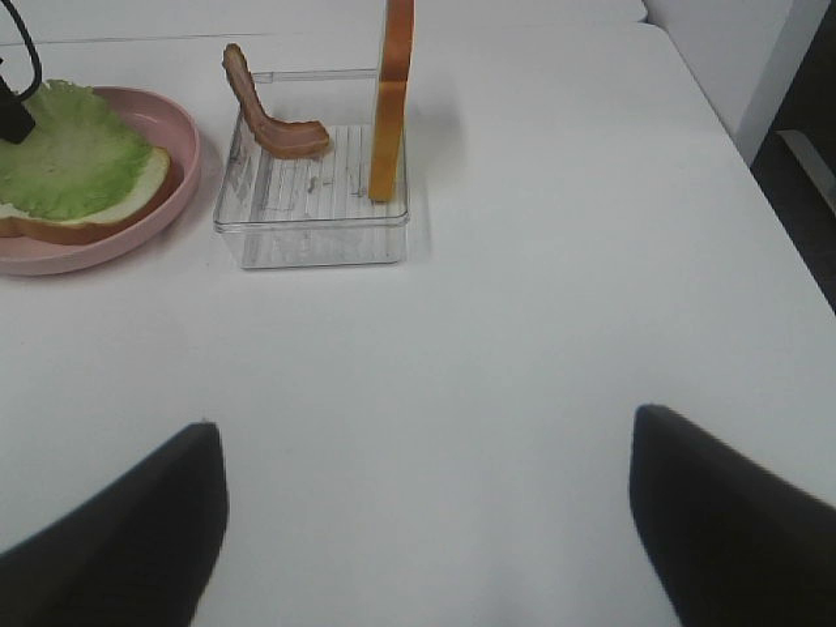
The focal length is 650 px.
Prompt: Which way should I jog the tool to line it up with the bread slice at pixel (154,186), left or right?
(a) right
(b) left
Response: (b)

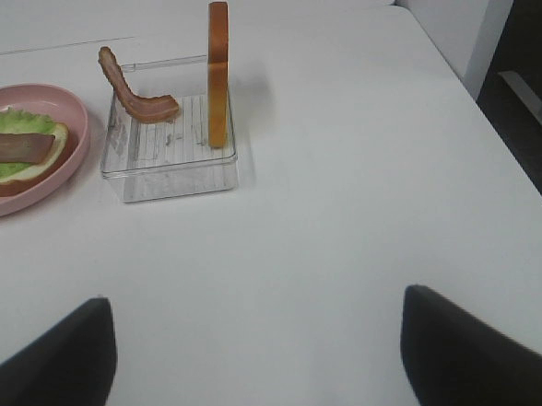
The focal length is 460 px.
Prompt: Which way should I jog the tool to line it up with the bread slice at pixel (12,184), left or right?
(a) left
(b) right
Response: (a)

